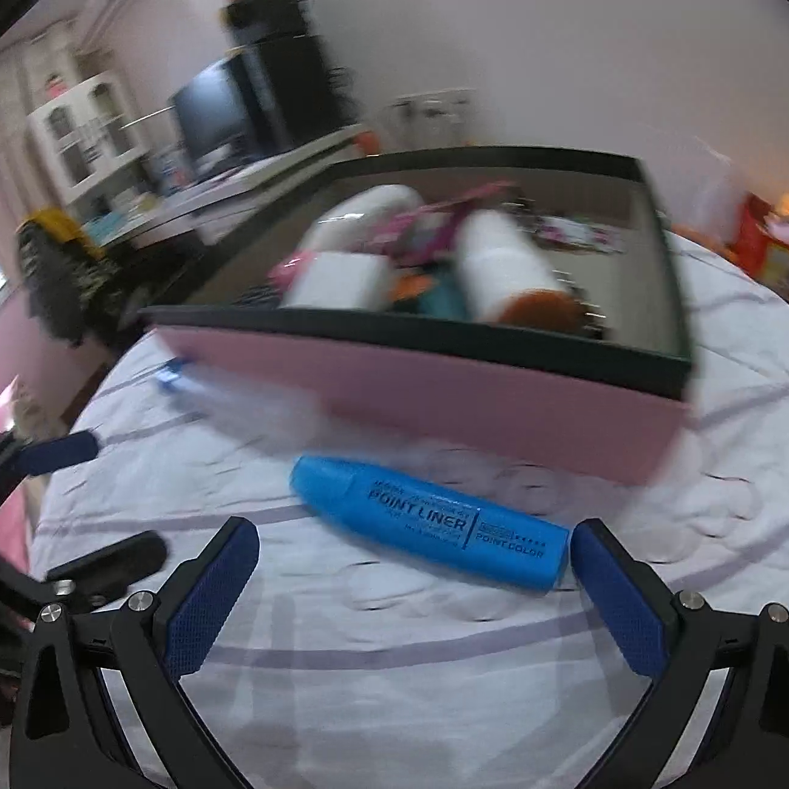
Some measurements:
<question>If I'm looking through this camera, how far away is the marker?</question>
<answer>0.114 m</answer>
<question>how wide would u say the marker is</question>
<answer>0.025 m</answer>
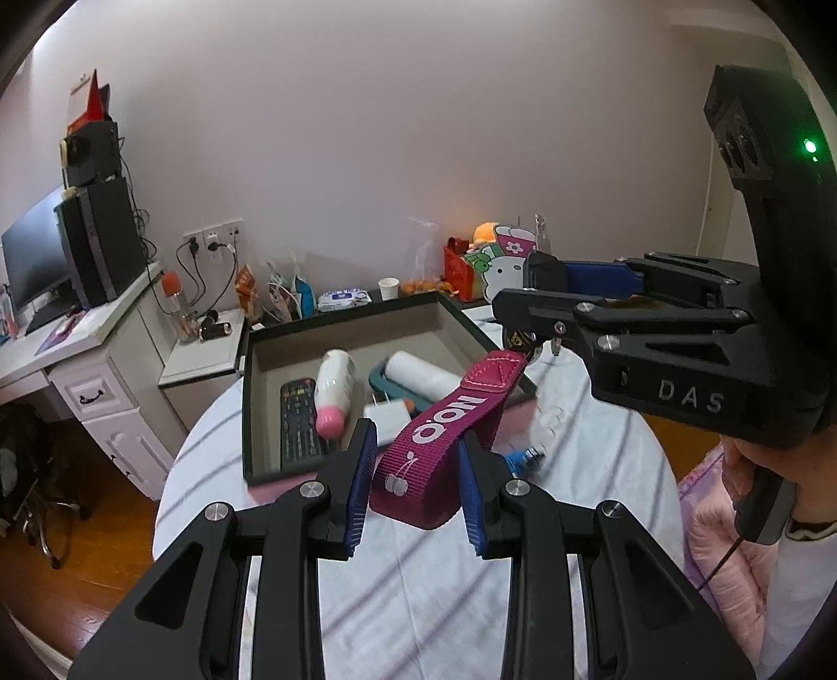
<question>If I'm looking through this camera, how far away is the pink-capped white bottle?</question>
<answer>0.317 m</answer>
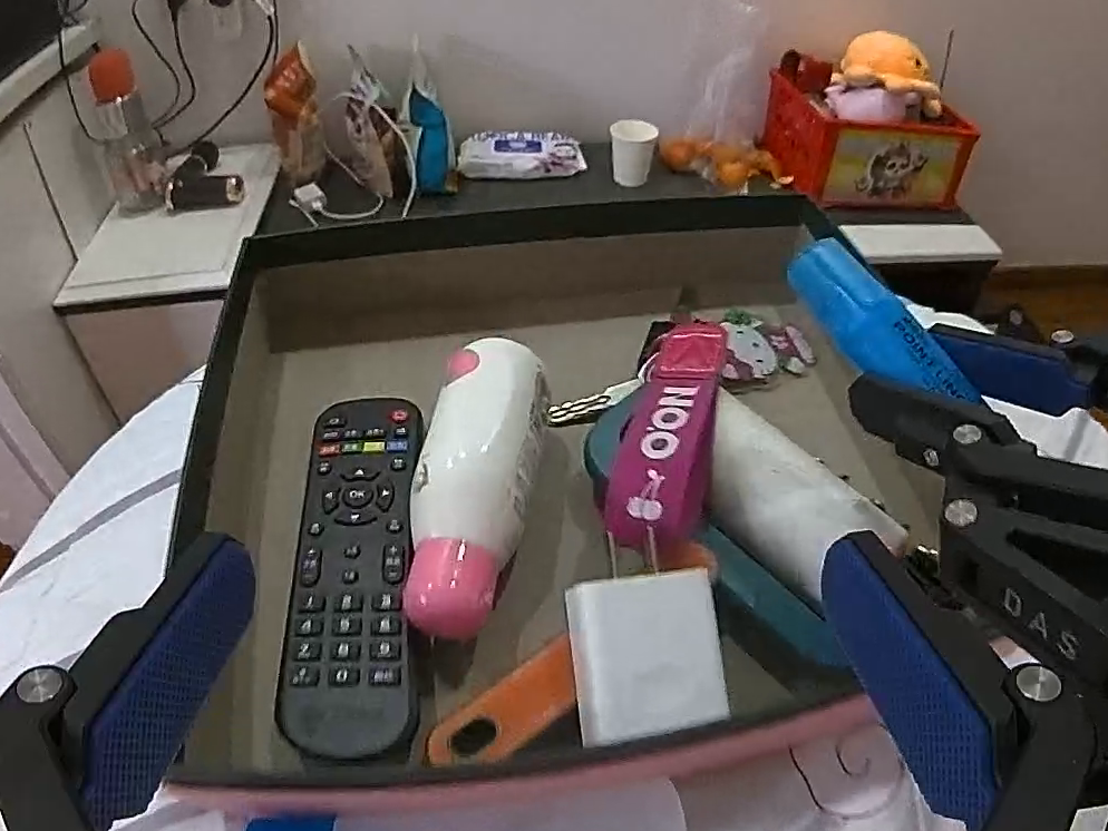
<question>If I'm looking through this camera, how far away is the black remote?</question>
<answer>0.218 m</answer>
